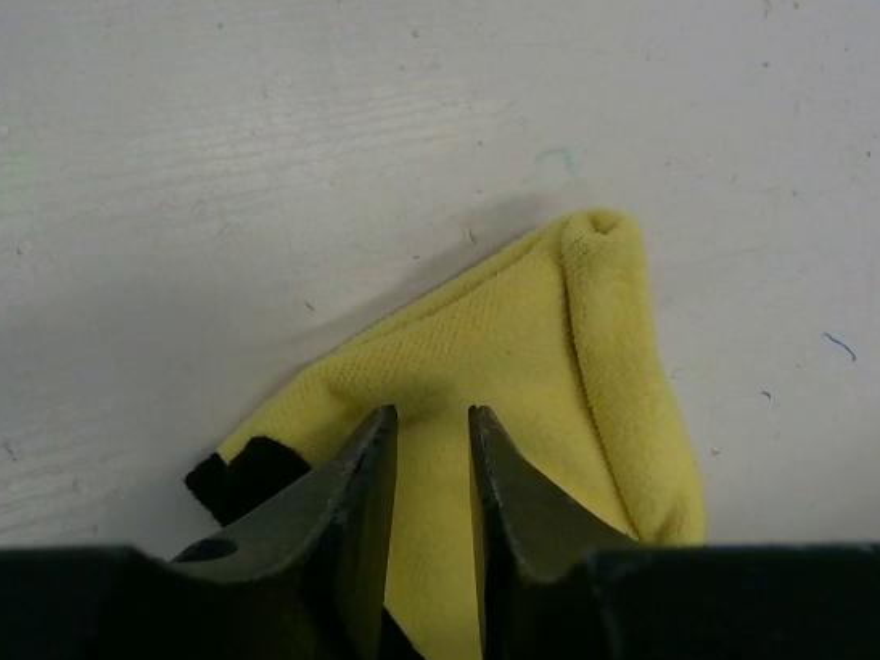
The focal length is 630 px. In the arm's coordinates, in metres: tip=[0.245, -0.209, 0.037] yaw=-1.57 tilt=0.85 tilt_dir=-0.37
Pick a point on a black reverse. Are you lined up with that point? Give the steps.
Black reverse: at (242, 475)
Going straight down, the gripper lands at: (417, 404)
Offset right in the image ~ -0.042 m
Offset up in the image ~ -0.015 m
Image right, in the arm's axes = (cos(yaw), sin(yaw)) = (cos(-1.57), sin(-1.57)) = (0.001, -1.000)
Image up, in the arm's axes = (-sin(yaw), cos(yaw)) = (1.000, 0.001)
Move = offset right * image right + offset up * image up = -0.042 * (0.001, -1.000) + (-0.015) * (1.000, 0.001) = (-0.015, 0.042) m
New position = tip + move = (0.245, -0.209) + (-0.015, 0.042) = (0.230, -0.167) m
Distance to move = sqrt((-0.015)**2 + 0.042**2) = 0.045 m
Lined up (within 0.02 m)? 0.045 >= 0.02, so no
